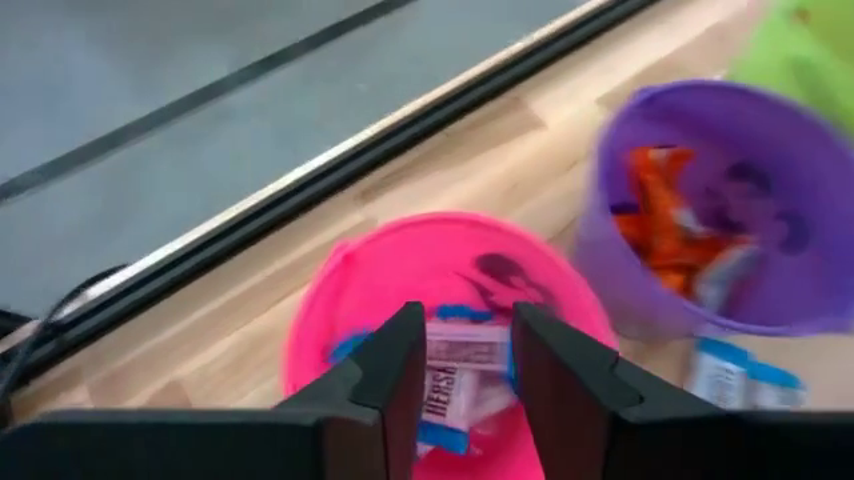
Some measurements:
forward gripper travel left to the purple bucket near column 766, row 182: 17 centimetres.
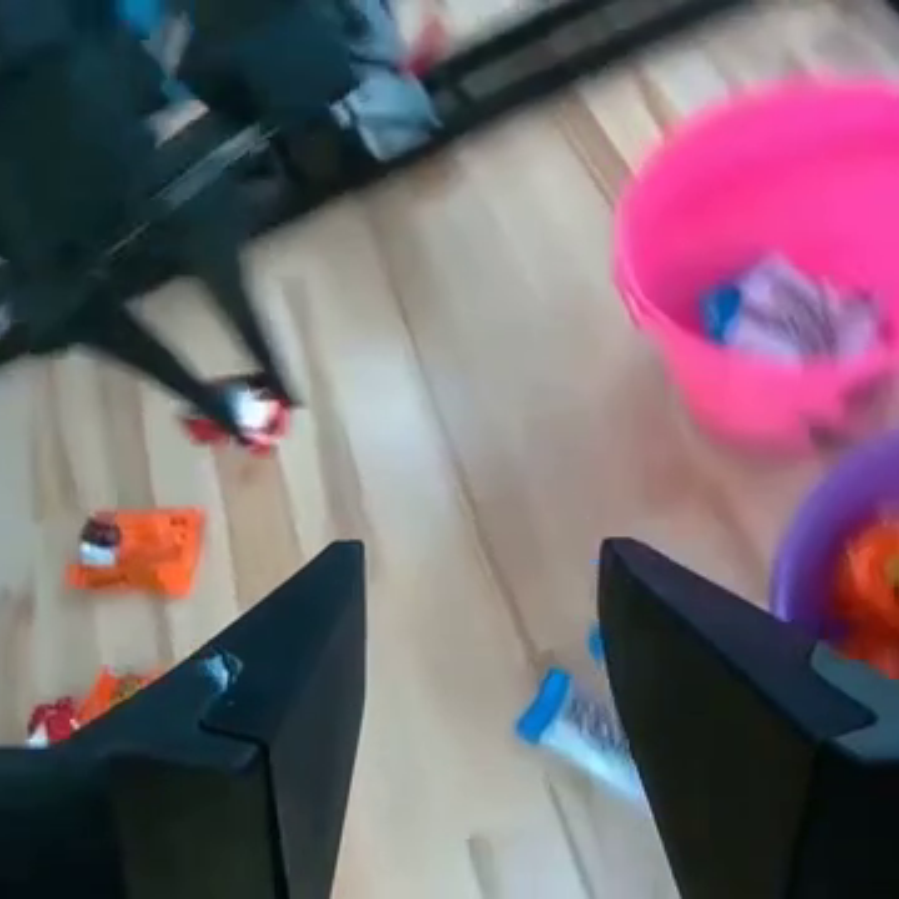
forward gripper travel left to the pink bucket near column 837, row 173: 30 centimetres.
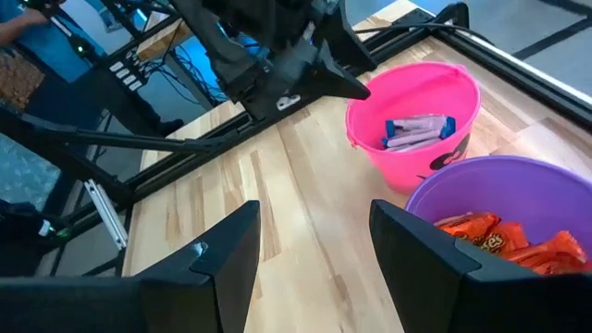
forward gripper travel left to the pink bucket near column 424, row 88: 31 centimetres.
